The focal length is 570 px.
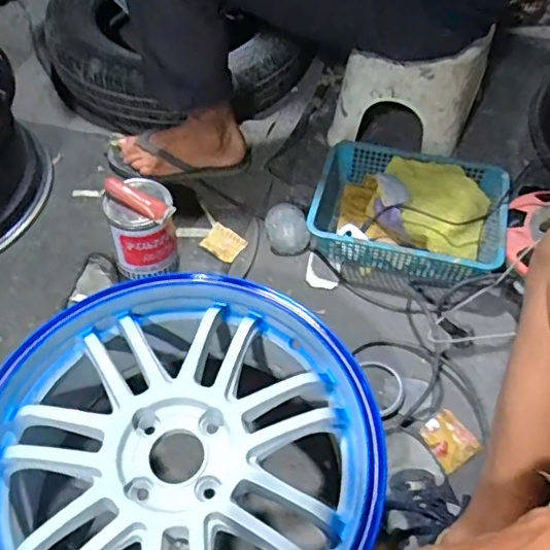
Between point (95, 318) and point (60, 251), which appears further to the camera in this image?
point (60, 251)

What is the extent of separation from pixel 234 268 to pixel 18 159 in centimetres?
39.8

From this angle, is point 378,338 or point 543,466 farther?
point 378,338

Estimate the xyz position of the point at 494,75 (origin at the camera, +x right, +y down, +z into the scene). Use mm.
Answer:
(442, -401, 1155)

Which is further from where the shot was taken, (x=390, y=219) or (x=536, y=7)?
(x=536, y=7)

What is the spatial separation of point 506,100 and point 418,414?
0.703 metres

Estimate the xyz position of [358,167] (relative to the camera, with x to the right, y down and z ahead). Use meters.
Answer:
(0.146, -0.187, 1.001)

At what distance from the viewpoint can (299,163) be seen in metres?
1.081

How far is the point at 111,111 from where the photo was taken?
1.085m

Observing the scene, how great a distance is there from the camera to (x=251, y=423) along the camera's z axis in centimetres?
62.7

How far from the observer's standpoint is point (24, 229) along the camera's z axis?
1.000m

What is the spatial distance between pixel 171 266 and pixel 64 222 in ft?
0.781

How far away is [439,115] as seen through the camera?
958mm

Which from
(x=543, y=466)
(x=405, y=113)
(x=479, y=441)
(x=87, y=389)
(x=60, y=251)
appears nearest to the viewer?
(x=543, y=466)

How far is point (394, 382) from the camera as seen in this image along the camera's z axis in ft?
2.733

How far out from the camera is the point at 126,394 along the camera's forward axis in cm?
64.2

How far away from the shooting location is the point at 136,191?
85.8 cm

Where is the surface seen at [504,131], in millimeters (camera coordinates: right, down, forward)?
(438, -274, 1098)

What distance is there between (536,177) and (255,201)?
501 mm

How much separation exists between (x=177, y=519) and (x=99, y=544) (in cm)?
7.5

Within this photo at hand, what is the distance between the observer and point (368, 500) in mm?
576

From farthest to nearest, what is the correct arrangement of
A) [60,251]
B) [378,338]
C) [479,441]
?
1. [60,251]
2. [378,338]
3. [479,441]

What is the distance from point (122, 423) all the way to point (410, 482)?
356mm
